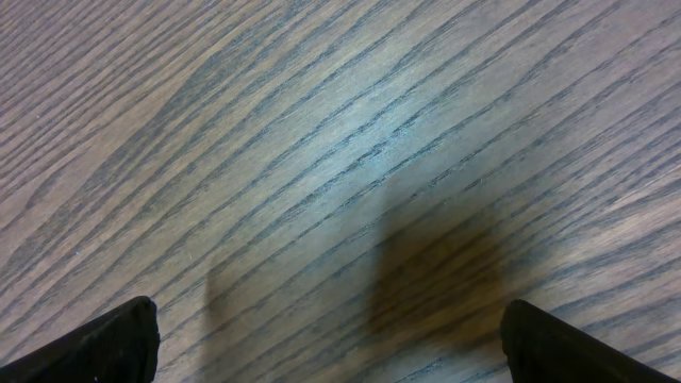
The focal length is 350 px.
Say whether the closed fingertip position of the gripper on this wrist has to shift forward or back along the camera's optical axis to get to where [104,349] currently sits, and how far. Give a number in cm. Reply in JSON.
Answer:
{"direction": "back", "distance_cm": 2.4}

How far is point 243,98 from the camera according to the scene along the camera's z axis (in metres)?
0.129

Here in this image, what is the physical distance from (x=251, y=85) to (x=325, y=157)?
4.0cm

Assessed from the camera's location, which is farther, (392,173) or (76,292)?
(76,292)

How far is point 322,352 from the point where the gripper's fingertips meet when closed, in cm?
3.2

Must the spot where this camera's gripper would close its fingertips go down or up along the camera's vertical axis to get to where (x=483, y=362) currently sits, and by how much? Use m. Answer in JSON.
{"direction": "down", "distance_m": 0.020}

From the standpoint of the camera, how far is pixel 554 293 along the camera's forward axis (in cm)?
10.6

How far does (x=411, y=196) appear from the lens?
0.380 feet

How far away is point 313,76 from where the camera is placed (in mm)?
125

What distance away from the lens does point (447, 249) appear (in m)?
0.113

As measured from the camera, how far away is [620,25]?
10.7cm

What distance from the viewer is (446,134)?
11.5cm

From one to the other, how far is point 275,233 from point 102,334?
0.061m

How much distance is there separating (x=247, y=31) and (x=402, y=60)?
2.36 inches

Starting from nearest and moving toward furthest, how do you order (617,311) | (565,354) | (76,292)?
(565,354) → (617,311) → (76,292)

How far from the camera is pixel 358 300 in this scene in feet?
0.385

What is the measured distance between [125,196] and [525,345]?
14.5 cm

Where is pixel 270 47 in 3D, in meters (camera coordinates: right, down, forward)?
(-0.025, -0.053, 0.128)

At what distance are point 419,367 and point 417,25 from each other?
0.115m

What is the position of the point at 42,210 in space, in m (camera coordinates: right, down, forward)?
(-0.124, 0.008, 0.143)

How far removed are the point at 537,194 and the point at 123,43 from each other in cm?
16.6

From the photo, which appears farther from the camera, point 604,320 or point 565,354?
point 604,320

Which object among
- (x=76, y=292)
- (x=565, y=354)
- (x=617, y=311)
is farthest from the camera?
(x=76, y=292)

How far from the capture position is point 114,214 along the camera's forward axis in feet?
0.448

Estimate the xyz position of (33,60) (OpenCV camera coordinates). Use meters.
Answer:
(-0.131, -0.056, 0.148)

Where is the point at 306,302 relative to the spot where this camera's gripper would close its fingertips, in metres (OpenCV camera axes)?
(-0.010, 0.005, 0.026)

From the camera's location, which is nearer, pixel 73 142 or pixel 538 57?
pixel 538 57
